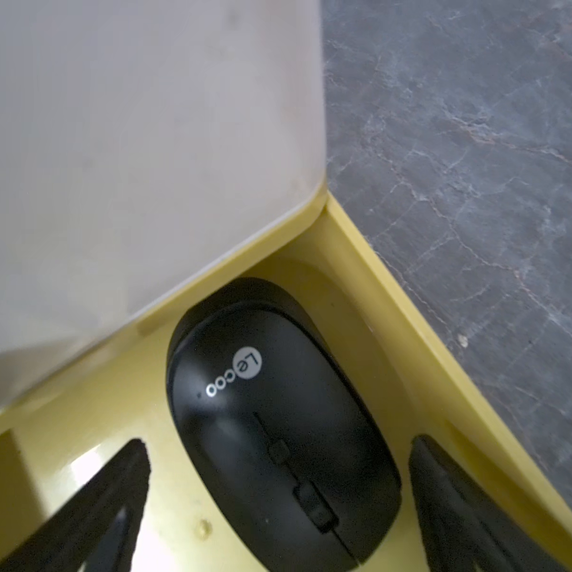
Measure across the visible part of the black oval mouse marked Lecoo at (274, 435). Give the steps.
True span ≈ 5.4 cm
Edge pixels: (203, 481), (352, 387)
Apparent span = √((352 - 203)² + (481 - 387)²) = 176 px
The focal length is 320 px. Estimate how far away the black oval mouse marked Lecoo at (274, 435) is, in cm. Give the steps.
Depth = focal length · true span / apparent span = 320 · 5.4 / 176 = 9.8 cm
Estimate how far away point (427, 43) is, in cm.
17.0
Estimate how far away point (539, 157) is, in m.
0.14
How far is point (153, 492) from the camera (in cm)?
13.1
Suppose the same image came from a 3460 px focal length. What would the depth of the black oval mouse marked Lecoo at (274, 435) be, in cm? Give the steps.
Depth = focal length · true span / apparent span = 3460 · 5.4 / 176 = 106.2 cm
